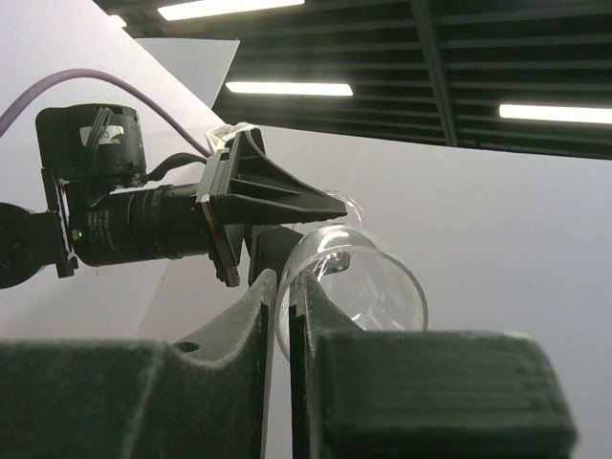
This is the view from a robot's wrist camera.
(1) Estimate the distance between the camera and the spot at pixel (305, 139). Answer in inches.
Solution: 36.0
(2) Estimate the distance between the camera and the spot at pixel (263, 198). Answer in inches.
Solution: 10.1
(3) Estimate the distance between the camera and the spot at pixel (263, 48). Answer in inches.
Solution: 104.2
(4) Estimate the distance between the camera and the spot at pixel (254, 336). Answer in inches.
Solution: 3.3
